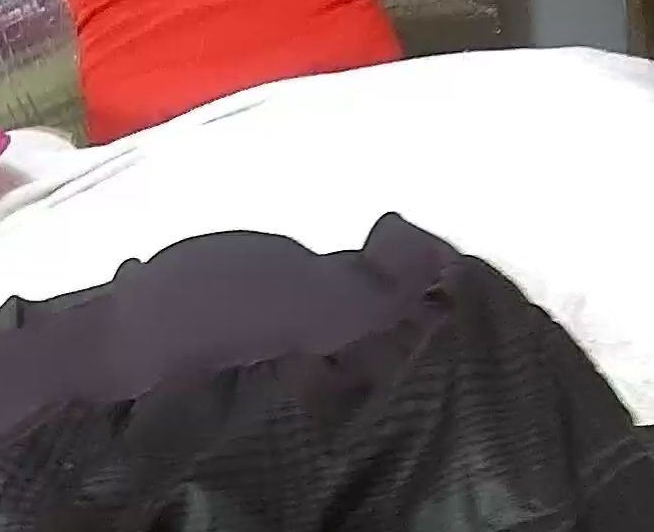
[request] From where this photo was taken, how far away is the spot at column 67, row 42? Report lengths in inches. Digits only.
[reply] 35
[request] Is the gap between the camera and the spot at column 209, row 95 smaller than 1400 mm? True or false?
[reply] true
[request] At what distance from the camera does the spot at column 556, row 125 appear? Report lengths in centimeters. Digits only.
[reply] 43
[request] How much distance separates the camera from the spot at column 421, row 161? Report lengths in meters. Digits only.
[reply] 0.41
